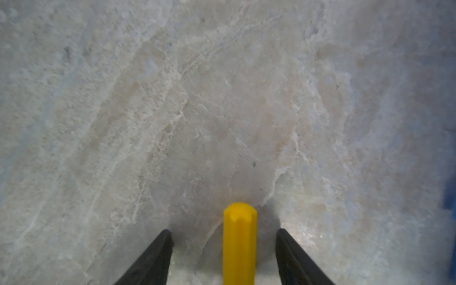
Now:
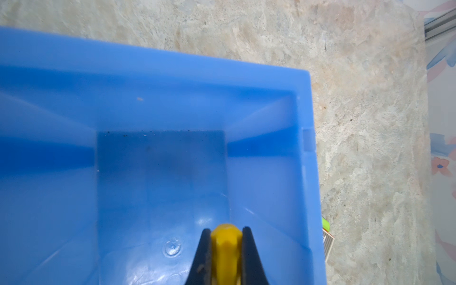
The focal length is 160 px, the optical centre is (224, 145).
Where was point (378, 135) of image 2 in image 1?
out of view
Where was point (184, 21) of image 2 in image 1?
out of view
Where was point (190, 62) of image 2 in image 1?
moved
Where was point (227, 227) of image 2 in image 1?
moved
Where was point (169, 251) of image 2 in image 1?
out of view
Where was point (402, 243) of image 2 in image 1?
out of view
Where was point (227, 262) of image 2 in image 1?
moved
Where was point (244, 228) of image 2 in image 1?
moved
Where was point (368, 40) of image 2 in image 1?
out of view
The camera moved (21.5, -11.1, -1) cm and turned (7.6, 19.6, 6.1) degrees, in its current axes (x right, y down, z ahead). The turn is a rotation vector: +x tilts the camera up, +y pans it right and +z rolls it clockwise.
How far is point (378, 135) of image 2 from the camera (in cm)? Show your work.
Match in image 1: out of view, so can't triangulate
Estimated depth ≈ 28.6 cm
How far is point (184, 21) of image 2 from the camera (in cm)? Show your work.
Match in image 1: out of view, so can't triangulate
Estimated depth ≈ 18.2 cm
